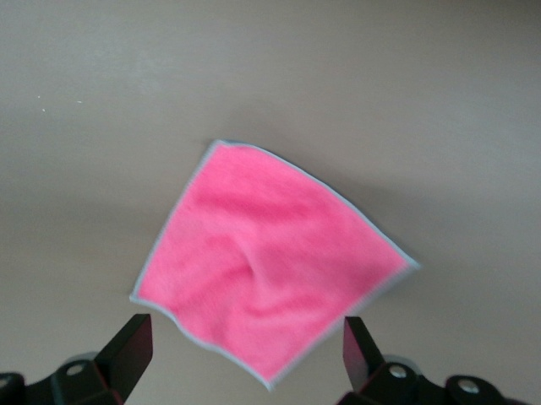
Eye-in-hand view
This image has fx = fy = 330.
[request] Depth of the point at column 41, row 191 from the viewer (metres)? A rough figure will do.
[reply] 0.34 metres
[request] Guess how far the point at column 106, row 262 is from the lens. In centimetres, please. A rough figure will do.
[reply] 36 centimetres
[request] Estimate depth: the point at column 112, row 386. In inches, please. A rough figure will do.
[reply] 4 inches
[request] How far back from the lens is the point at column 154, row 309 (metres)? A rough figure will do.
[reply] 0.37 metres
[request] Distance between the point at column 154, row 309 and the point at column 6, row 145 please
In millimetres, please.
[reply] 230 millimetres
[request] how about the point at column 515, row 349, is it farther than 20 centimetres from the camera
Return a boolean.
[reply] true
